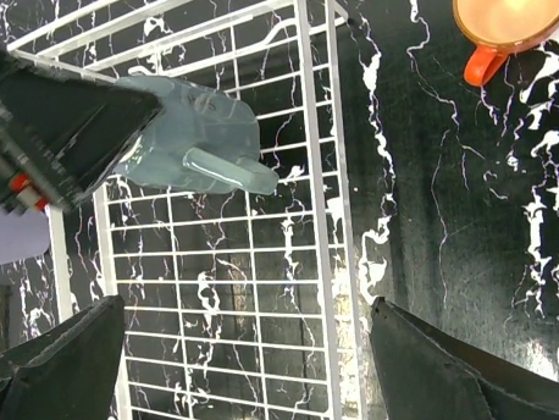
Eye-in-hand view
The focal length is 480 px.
Quick sanity check: pixel (165, 318) more than 27 cm out from the camera? yes
Could you estimate how far pixel (353, 101) is from the camera? ~40 cm
camera to pixel (219, 347) distance pls ~46 cm
